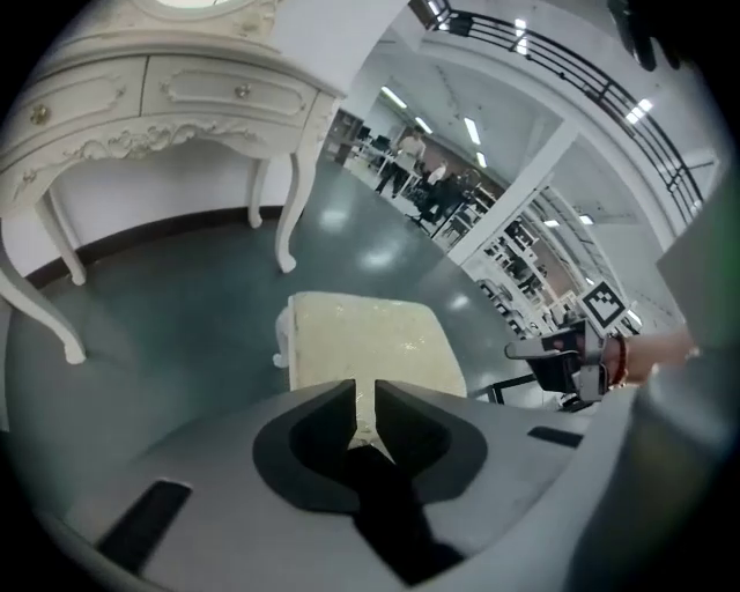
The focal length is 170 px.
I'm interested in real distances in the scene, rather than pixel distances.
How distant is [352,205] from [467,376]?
1871mm

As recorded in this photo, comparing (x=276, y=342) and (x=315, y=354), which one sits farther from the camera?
(x=276, y=342)

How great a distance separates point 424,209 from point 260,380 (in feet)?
10.290

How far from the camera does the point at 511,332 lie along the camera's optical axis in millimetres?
1865

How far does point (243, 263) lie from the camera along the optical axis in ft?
2.302

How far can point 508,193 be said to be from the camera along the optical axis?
1485 millimetres

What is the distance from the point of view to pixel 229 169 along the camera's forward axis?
0.566 m

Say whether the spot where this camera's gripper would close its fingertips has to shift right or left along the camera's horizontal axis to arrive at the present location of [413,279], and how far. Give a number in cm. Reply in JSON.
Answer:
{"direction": "right", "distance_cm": 35.3}

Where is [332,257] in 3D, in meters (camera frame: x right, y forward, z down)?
(-0.221, 1.040, -0.238)

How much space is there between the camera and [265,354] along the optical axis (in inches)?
21.22

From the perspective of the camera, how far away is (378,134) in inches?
168.42

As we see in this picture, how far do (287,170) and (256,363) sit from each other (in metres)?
0.970

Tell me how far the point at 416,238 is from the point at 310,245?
1.452 metres

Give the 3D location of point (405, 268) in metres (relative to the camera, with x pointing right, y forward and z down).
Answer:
(0.303, 1.400, -0.223)

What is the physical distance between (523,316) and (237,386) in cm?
308.3

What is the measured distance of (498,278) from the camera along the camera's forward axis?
2.132 m

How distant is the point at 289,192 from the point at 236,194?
1.493 ft

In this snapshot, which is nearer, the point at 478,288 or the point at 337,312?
the point at 337,312

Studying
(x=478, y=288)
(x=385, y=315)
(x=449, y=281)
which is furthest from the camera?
(x=478, y=288)

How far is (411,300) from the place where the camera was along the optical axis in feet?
3.833

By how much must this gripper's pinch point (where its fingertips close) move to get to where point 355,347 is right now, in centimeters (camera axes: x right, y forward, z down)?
(-2.8, 15.9, 2.9)

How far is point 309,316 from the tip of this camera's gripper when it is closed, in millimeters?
191

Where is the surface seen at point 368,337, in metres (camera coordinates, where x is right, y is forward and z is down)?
(0.000, 0.292, 0.071)

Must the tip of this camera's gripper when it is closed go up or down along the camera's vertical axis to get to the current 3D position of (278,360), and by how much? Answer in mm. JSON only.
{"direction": "down", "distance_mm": 161}

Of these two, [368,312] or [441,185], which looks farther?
[441,185]

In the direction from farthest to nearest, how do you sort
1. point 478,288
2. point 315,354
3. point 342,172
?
point 342,172
point 478,288
point 315,354

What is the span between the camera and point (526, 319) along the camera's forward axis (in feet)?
6.555
